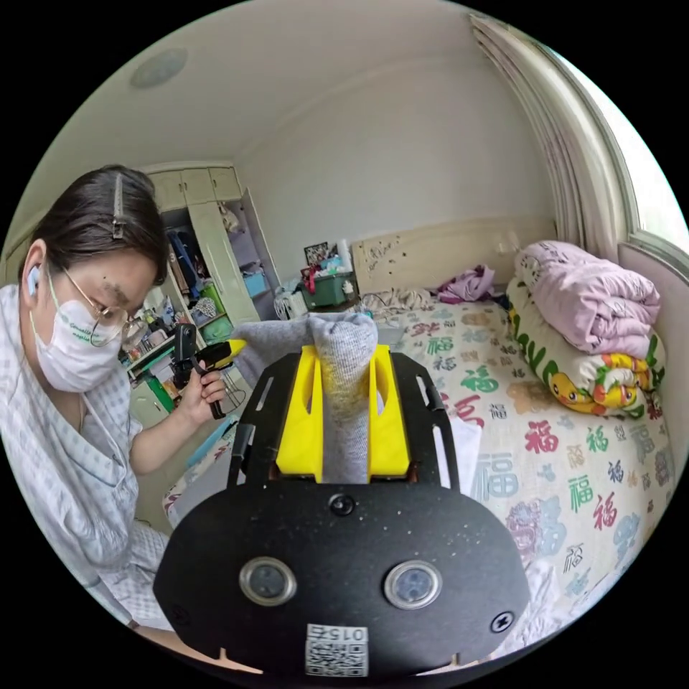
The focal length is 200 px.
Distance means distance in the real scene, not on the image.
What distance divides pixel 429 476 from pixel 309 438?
0.142 feet

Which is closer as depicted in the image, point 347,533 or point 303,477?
point 347,533

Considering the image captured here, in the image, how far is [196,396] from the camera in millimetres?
316

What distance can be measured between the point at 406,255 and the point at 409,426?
1.287m

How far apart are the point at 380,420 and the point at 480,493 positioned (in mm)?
362

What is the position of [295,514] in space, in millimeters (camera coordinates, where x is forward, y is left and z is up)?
(42, 13, -43)

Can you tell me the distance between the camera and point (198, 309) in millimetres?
1380

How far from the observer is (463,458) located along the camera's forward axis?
273mm

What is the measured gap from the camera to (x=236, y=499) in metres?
0.043

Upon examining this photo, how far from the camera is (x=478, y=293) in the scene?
0.857 meters

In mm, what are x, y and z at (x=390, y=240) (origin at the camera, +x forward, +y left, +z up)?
(1153, -279, 705)

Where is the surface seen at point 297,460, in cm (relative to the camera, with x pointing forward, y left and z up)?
(6.1, 1.6, -3.7)

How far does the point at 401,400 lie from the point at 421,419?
0.46 inches

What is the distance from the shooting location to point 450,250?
3.300 ft

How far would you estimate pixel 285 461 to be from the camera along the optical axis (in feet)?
0.198

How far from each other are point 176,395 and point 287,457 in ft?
6.604

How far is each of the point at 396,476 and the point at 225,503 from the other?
0.054 metres

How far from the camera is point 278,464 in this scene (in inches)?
2.35

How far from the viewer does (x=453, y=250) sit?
0.997 metres
